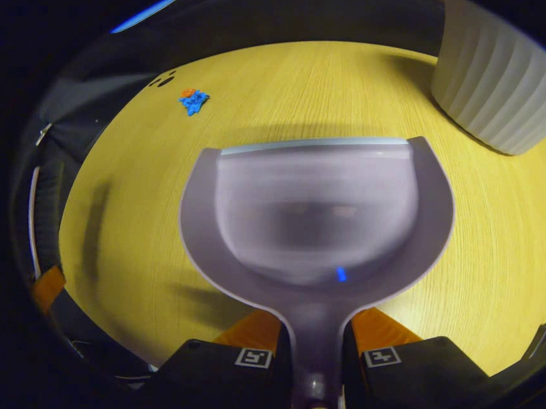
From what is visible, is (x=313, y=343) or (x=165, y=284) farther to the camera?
(x=165, y=284)

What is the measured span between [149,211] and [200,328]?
0.148 m

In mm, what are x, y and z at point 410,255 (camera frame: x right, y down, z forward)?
(89, 39, 108)

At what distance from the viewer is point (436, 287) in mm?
105

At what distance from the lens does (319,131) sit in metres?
0.190

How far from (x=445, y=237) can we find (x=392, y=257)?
4.7cm

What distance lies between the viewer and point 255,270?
0.148 metres

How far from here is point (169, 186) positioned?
20.8 centimetres

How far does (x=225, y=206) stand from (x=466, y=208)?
21.7cm

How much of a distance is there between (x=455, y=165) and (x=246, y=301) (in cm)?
22.5

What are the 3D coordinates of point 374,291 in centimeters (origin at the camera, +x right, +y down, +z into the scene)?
(5.9, 6.0, 10.2)

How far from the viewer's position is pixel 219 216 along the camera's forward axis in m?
0.172

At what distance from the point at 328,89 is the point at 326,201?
0.585 feet

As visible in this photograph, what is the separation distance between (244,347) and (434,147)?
9.44 inches

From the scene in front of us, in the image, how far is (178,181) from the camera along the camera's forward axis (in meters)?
0.208

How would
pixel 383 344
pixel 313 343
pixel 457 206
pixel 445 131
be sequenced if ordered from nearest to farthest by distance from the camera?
pixel 383 344 → pixel 313 343 → pixel 457 206 → pixel 445 131

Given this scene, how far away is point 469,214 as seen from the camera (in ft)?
0.386

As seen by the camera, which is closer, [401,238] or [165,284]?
[401,238]

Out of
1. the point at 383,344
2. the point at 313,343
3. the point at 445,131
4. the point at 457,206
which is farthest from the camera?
the point at 445,131

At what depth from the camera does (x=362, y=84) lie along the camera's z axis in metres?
0.212

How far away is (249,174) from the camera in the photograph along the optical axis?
0.179m

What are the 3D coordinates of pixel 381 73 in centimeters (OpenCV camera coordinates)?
(14.9, -23.3, 21.7)

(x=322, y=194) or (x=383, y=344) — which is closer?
(x=383, y=344)
